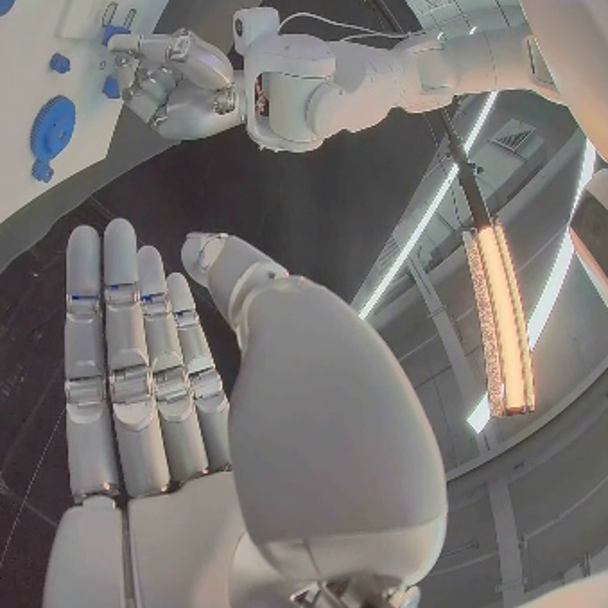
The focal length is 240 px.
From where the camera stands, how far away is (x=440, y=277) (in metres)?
2.512

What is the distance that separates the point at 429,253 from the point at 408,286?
17.12 inches

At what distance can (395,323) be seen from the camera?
2.691 metres

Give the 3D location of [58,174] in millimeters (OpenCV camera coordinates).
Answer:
(-312, -149, 193)

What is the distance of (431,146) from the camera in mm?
1148

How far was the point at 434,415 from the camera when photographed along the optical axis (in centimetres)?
201.9

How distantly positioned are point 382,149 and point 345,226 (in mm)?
355

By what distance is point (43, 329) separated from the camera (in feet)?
1.490

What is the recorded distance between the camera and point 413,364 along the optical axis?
92.10 inches

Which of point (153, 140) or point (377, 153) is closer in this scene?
point (153, 140)

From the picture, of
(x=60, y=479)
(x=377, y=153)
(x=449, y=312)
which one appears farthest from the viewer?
(x=449, y=312)

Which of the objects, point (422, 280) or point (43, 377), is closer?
point (43, 377)

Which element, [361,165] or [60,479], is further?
[361,165]

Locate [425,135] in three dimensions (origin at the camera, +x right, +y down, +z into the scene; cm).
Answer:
(66.8, -70.4, 111.6)

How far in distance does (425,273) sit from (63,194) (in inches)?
118.40

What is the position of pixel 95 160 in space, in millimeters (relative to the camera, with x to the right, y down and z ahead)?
(-324, -199, 271)

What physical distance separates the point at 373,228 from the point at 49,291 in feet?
4.608

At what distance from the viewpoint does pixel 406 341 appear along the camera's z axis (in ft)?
8.036

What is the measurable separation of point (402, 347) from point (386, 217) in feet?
5.103

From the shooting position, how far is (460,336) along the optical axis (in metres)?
2.054

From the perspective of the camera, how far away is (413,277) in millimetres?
2758

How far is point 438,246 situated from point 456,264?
423mm

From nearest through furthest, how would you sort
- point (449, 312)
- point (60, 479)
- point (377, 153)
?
point (60, 479)
point (377, 153)
point (449, 312)
